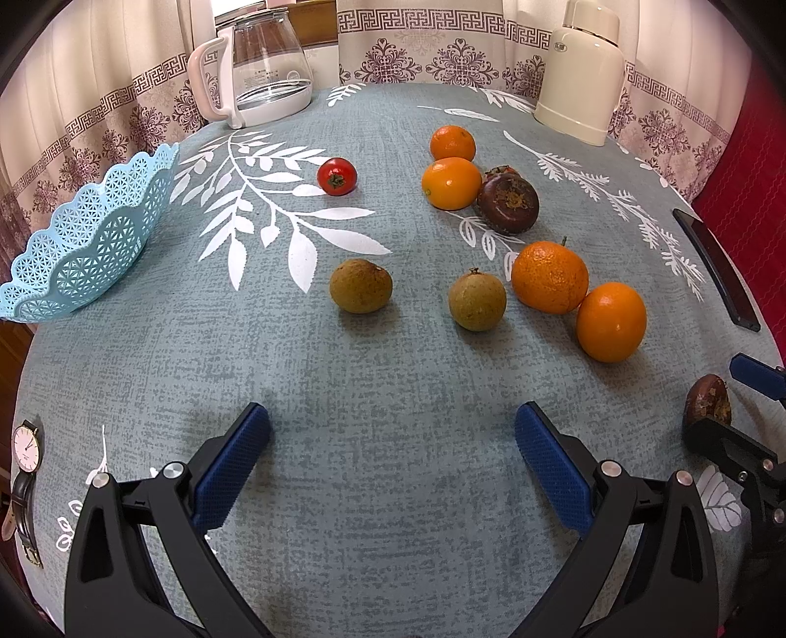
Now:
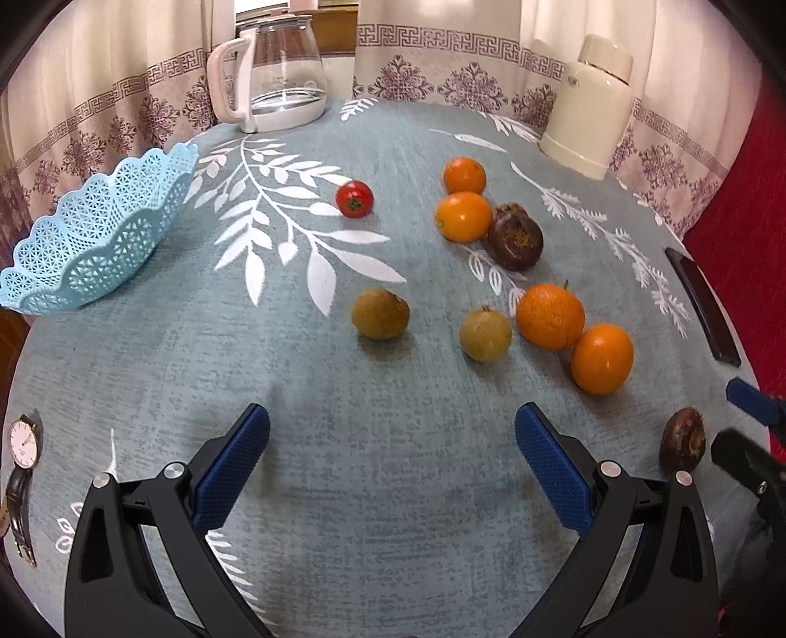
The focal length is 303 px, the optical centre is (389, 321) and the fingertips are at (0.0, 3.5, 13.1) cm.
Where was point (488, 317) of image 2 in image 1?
[476, 280]
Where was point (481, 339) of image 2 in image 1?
[470, 304]
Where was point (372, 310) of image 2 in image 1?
[350, 282]
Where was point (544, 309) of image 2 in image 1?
[540, 269]
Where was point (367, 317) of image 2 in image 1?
[345, 290]
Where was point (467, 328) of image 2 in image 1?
[454, 294]
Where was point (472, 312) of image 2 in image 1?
[461, 278]
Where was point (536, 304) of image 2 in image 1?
[531, 263]
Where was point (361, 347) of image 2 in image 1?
[342, 323]
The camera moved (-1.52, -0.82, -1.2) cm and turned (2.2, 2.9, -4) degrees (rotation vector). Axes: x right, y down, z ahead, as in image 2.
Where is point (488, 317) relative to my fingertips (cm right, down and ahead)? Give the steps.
Same point in image 1: (476, 280)
Lens distortion: small
Corrected for the turn = (476, 280) rotated by (-2.2, -2.9, 4) degrees = (462, 298)
Shift in x = 462 - 488 = -26 px
Pixels from centre = 462 - 389 = 73 px
Depth = (focal length * move right - pixels from centre * move ahead) / shift = (303 * (-1.52) - 73 * (-1.2)) / (-26) = (-460.56 - (-87.6)) / (-26) = -372.96 / (-26) = 14.3 cm
Right of the camera = (x - centre x) * depth / focal length = (488 - 389) * 14.3 / 303 = 4.7 cm
Down from the camera = (y - centre y) * depth / focal length = (317 - 321) * 14.3 / 303 = -0.2 cm
From the fingertips = (right, down, depth) - fingertips = (4.7, -0.2, 14.3) - (0.0, 3.5, 13.1) = (4.7, -3.7, 1.2) cm
Between the fingers? no
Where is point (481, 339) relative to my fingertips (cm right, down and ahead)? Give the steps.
Same point in image 1: (470, 304)
Lens distortion: small
Corrected for the turn = (470, 304) rotated by (-2.2, -2.9, 4) degrees = (454, 321)
Shift in x = 454 - 481 = -27 px
Pixels from centre = 454 - 389 = 65 px
Depth = (focal length * move right - pixels from centre * move ahead) / shift = (303 * (-1.52) - 65 * (-1.2)) / (-27) = (-460.56 - (-78)) / (-27) = -382.56 / (-27) = 14.2 cm
Right of the camera = (x - centre x) * depth / focal length = (481 - 389) * 14.2 / 303 = 4.3 cm
Down from the camera = (y - centre y) * depth / focal length = (339 - 321) * 14.2 / 303 = 0.8 cm
From the fingertips = (right, down, depth) - fingertips = (4.3, 0.8, 14.2) - (0.0, 3.5, 13.1) = (4.3, -2.7, 1.1) cm
Between the fingers? no
